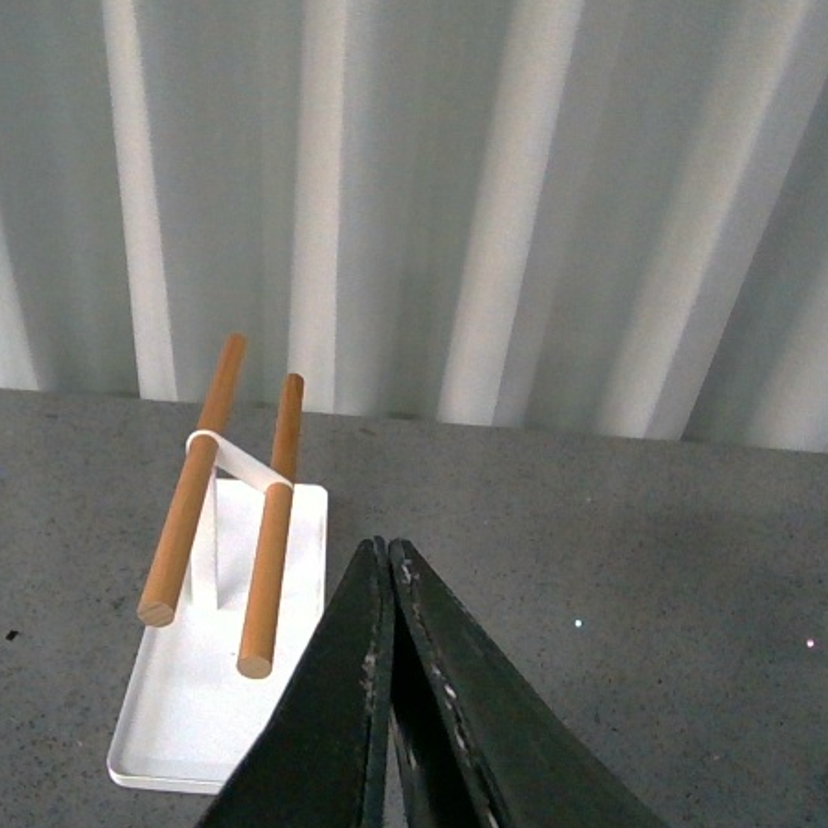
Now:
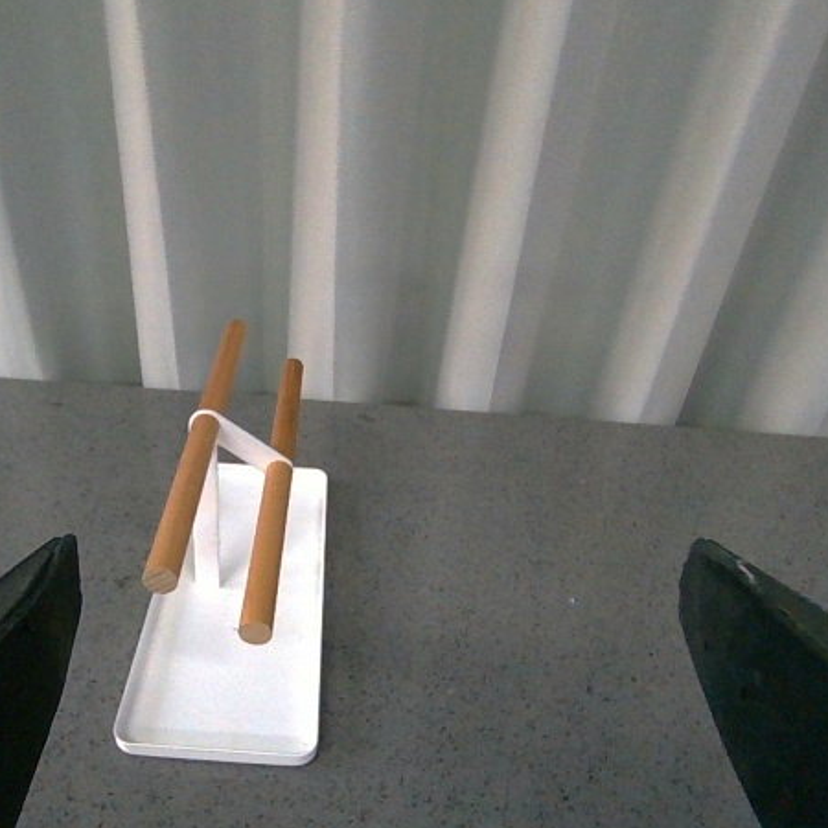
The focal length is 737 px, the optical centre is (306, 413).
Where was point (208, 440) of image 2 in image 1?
[207, 463]
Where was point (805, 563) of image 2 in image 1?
[815, 586]
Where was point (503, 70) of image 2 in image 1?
[509, 80]
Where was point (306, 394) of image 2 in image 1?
[307, 407]
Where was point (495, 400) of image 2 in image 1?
[498, 414]
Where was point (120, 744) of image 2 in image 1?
[114, 776]
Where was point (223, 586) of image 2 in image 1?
[221, 607]
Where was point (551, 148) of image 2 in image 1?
[558, 159]
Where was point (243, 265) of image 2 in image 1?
[243, 275]
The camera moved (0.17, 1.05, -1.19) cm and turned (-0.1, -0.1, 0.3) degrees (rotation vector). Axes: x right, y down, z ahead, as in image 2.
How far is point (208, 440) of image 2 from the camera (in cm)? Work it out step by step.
Match in image 1: (207, 463)
Lens distortion: small
Corrected for the turn = (207, 463) rotated by (0.1, 0.1, -0.3) degrees = (209, 462)
Parallax in y = 462 - 440 = 22 px
Pixels from centre = 462 - 413 = 49 px
Depth = (focal length · move down - pixels from centre · move ahead) / parallax = (737 · 1.05 - 49 · (-1.19)) / 22 = (773.85 - (-58.31)) / 22 = 832.16 / 22 = 37.8 cm
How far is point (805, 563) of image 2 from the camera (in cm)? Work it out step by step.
Match in image 1: (815, 586)
Lens distortion: small
Corrected for the turn = (815, 586) rotated by (0.1, 0.1, -0.3) degrees = (818, 582)
Parallax in y = 582 - 563 = 19 px
Pixels from centre = 582 - 413 = 169 px
Depth = (focal length · move down - pixels from centre · move ahead) / parallax = (737 · 1.05 - 169 · (-1.19)) / 19 = (773.85 - (-201.11)) / 19 = 974.96 / 19 = 51.3 cm
